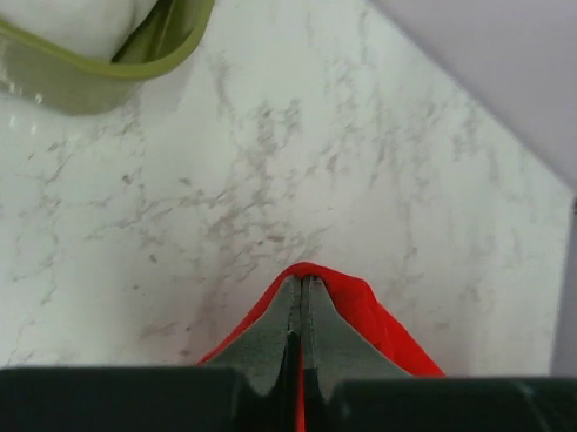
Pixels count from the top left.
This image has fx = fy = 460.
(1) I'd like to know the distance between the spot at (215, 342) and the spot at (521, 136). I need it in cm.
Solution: 70.2 cm.
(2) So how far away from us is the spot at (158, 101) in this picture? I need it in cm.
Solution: 51.0 cm.
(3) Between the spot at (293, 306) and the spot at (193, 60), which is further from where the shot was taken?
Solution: The spot at (193, 60).
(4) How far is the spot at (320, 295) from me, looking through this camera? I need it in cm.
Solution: 12.5 cm.
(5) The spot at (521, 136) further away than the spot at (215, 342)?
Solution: Yep.
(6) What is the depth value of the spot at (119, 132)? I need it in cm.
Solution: 48.3 cm.
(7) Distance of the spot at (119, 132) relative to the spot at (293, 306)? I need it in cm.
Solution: 42.3 cm.
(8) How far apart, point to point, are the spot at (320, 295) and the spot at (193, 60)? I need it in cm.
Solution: 47.4 cm.
